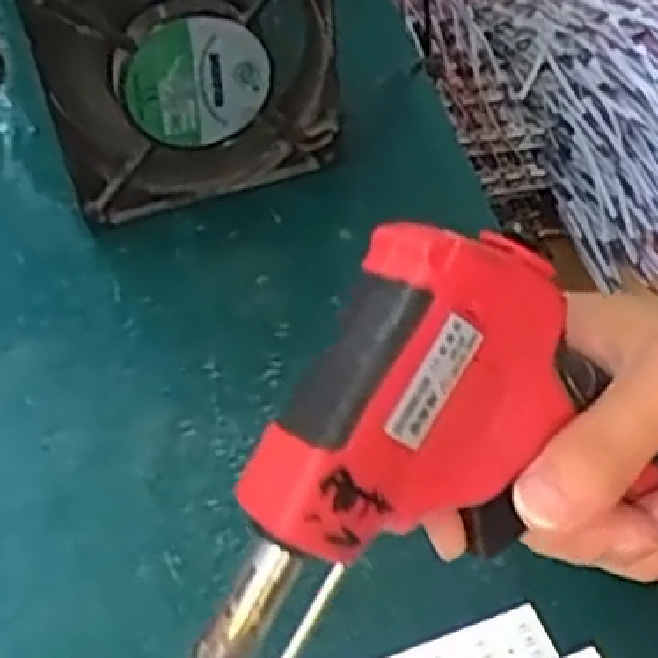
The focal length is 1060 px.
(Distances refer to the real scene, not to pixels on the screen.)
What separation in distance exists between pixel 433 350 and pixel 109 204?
257 millimetres

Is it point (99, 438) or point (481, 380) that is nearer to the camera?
point (481, 380)

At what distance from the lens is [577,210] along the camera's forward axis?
3.361 feet

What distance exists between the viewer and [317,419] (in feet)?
0.80

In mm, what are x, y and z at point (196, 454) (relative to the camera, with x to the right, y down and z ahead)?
(-48, 46, 391)

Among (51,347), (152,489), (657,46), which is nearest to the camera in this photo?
(152,489)

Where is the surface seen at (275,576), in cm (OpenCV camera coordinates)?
(-1.3, 5.8, 25.1)

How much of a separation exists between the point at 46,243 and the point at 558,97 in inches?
24.62

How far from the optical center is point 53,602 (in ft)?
1.17

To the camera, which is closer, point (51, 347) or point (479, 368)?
point (479, 368)

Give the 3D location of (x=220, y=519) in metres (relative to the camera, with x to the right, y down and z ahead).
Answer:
(-0.037, 0.066, 0.371)

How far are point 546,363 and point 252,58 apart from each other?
226 millimetres

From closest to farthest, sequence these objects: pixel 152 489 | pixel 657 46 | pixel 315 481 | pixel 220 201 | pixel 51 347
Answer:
pixel 315 481 < pixel 152 489 < pixel 51 347 < pixel 220 201 < pixel 657 46

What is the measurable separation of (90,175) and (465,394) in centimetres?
25.3

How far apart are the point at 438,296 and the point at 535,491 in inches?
2.31

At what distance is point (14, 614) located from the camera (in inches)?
13.95

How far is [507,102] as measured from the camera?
3.279 feet

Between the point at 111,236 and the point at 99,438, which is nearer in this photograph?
the point at 99,438

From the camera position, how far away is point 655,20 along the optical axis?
987mm

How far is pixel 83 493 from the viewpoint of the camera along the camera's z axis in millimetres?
385

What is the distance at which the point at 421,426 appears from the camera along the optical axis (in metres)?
0.25

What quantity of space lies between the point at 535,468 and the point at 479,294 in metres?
0.05

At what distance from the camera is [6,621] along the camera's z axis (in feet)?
1.16
